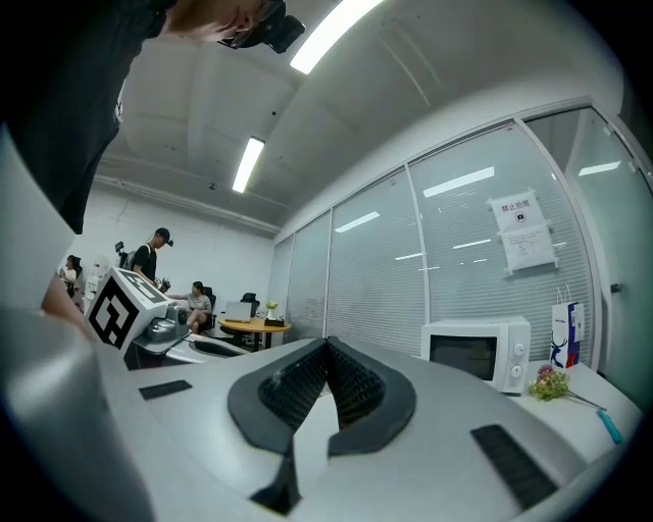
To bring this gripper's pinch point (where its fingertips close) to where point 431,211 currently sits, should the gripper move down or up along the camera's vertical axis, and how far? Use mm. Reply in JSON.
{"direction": "up", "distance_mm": 418}

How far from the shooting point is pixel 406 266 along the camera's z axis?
3.483ft

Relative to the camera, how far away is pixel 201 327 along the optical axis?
82.43 inches

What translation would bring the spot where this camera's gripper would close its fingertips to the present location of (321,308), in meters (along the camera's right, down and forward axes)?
(-0.057, 0.480, 1.602)

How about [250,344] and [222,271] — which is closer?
[250,344]

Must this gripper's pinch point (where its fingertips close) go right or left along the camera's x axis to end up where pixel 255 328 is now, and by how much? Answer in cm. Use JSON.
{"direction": "left", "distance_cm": 78.2}

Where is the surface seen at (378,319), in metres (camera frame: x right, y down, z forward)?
(0.398, 0.460, 1.147)

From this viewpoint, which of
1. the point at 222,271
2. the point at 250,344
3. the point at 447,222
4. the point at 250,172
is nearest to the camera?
the point at 447,222

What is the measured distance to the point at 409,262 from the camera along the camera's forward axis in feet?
3.449

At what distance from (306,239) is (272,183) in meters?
1.674

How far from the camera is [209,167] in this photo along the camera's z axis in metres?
2.519

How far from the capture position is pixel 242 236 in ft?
10.493

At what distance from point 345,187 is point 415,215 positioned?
1074 millimetres

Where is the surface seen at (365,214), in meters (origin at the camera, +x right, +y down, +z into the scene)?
(0.383, -0.470, 1.492)

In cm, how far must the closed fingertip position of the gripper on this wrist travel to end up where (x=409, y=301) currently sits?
108.0

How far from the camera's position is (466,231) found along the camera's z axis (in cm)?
76.8

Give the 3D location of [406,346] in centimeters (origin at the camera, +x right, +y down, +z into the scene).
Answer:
(54.2, 58.3, 91.8)

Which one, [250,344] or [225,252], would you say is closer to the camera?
[250,344]

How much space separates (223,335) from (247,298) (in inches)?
37.27

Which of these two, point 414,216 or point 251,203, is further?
point 251,203

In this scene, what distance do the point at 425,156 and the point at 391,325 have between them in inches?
56.48

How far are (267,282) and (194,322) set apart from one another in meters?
1.713

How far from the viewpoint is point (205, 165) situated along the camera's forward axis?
8.036ft

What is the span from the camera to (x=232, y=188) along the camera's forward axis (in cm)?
232.6

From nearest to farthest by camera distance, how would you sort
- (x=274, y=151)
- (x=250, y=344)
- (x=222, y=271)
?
(x=274, y=151)
(x=250, y=344)
(x=222, y=271)

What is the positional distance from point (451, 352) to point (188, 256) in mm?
3848

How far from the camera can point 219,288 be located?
2.749m
